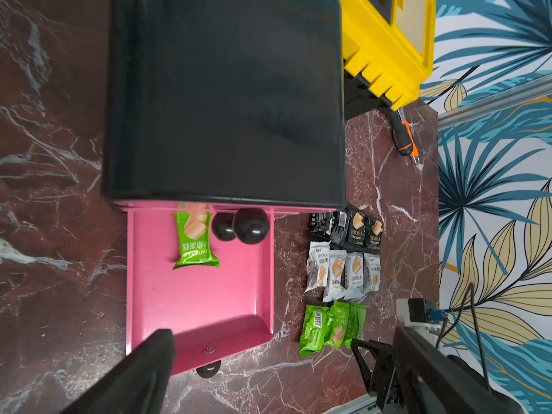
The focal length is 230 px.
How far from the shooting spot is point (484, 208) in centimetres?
65.0

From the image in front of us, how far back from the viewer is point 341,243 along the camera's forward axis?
43.6 cm

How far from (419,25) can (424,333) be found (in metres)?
0.408

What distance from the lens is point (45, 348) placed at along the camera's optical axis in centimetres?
23.6

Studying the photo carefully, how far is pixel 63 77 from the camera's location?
25.6 cm

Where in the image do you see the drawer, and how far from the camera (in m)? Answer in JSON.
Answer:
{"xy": [203, 308], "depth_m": 0.312}

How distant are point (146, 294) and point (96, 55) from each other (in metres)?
0.265

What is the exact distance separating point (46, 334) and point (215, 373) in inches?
7.62

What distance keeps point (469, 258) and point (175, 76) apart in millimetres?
849

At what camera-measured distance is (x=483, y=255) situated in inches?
25.18

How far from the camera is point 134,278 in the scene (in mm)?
254

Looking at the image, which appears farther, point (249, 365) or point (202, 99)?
point (249, 365)

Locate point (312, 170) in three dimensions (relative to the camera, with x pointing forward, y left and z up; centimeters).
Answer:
(19.0, -3.0, 2.8)

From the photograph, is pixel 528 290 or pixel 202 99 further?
pixel 528 290

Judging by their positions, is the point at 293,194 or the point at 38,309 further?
the point at 38,309

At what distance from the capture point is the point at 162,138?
0.443ft

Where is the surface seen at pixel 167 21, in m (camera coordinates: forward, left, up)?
(0.143, 0.066, 0.106)

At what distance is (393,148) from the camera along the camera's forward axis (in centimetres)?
59.0
